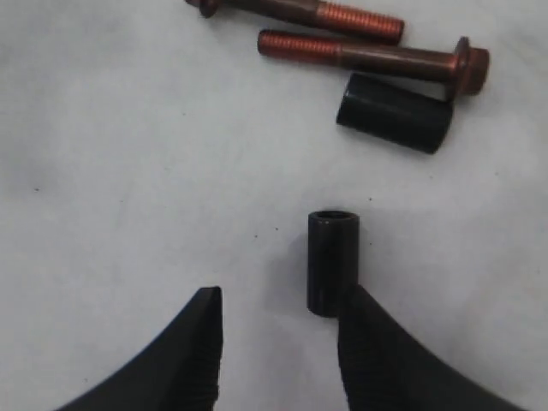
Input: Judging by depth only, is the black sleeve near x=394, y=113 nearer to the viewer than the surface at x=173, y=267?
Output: yes
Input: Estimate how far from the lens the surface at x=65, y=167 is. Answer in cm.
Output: about 16.6 cm
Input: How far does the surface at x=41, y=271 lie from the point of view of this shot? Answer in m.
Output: about 0.173 m
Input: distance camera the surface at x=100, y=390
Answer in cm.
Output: about 7.2 cm
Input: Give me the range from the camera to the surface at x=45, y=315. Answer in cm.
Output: about 17.6 cm
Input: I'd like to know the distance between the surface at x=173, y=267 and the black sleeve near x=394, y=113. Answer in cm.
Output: about 10.0 cm
